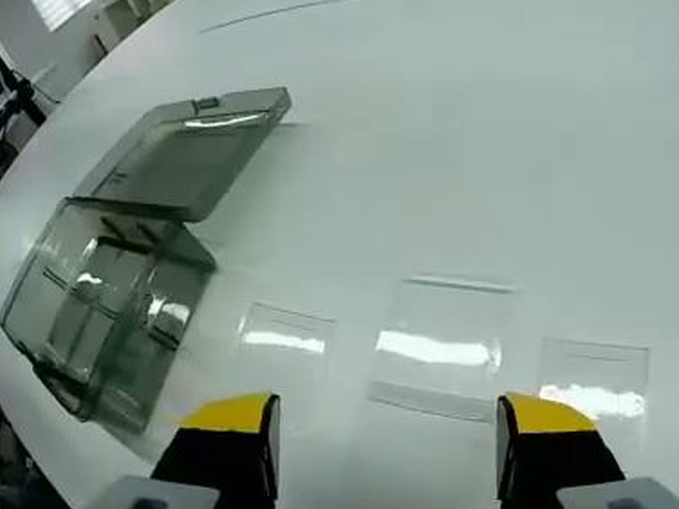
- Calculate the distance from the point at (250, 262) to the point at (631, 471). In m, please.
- approximately 0.211 metres
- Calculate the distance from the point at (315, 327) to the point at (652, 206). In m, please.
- approximately 0.182 metres
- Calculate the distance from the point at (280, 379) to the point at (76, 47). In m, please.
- approximately 5.117 metres
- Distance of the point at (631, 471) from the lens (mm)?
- approximately 95 millimetres
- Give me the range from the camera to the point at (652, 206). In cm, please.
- approximately 14.6 centimetres
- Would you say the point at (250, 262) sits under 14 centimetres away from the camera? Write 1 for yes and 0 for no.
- 0
